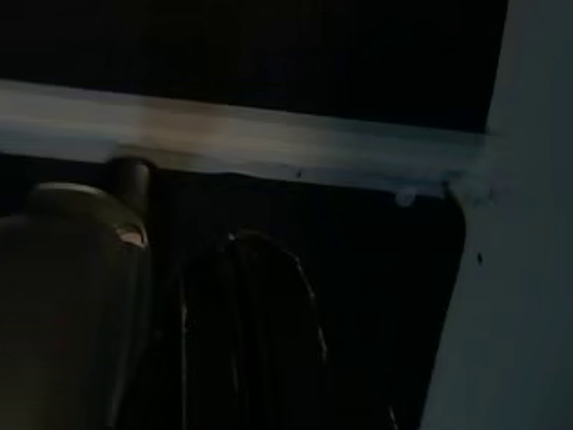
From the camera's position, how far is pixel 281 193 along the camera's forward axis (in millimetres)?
641

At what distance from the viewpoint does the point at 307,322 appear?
83 millimetres

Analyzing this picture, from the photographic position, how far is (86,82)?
0.595 m

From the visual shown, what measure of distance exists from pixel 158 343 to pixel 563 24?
0.652 m

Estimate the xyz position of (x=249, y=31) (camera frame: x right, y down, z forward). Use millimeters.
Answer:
(-31, -152, 605)

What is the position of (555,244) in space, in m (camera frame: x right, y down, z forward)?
(0.235, 0.024, 0.702)

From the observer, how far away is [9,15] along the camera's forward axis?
1.883 ft

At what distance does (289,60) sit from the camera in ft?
2.021

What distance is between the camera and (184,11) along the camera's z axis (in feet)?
1.944

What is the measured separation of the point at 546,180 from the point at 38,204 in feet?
1.728

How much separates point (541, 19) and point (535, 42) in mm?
20

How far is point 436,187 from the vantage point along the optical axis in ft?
2.183

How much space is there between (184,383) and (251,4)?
0.561 metres

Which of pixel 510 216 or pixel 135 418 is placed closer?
pixel 135 418

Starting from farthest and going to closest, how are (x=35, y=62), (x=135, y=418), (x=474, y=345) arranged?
(x=474, y=345)
(x=35, y=62)
(x=135, y=418)

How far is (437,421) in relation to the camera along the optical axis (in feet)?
2.369

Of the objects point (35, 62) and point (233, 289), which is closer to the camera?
point (233, 289)

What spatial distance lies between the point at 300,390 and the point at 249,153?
1.837 feet

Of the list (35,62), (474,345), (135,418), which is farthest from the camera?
(474,345)

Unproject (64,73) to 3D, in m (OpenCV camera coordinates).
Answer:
(-0.186, -0.118, 0.591)

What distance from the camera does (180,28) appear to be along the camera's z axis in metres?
0.595

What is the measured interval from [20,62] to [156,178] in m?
0.151
